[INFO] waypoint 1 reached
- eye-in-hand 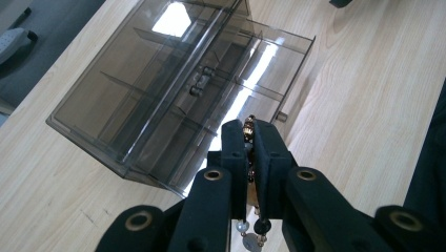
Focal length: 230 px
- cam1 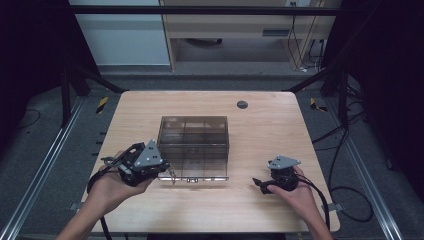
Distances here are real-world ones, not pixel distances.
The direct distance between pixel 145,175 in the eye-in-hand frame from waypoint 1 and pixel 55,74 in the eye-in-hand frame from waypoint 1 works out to 14.1 inches.
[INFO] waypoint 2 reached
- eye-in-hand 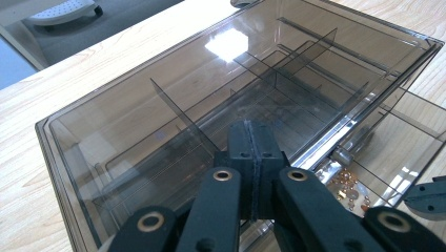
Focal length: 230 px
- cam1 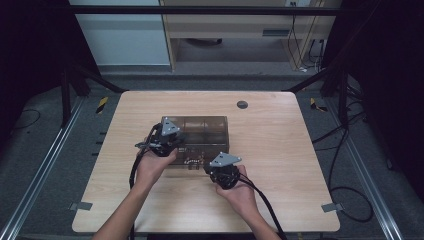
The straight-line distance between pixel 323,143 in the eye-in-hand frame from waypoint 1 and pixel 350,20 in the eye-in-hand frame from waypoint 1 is 7.5 inches.
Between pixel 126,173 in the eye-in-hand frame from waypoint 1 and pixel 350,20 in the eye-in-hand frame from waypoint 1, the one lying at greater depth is pixel 350,20 in the eye-in-hand frame from waypoint 1.
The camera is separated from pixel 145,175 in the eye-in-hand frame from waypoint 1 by 8.7 inches.
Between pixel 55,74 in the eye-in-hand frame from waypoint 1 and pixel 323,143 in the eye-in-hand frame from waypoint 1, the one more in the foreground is pixel 323,143 in the eye-in-hand frame from waypoint 1.
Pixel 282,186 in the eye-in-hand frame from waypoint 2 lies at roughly 2.7 inches from the camera.
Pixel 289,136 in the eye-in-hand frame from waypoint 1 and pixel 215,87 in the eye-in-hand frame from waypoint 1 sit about 4.3 inches from each other.
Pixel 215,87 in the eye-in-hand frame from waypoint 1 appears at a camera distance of 10.9 inches.
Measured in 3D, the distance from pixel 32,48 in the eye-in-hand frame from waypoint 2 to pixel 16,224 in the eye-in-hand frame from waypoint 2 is 55.4 inches.
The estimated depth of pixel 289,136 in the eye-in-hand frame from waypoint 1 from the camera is 11.0 inches.
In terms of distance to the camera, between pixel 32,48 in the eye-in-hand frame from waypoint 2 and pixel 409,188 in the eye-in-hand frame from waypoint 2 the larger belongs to pixel 32,48 in the eye-in-hand frame from waypoint 2.
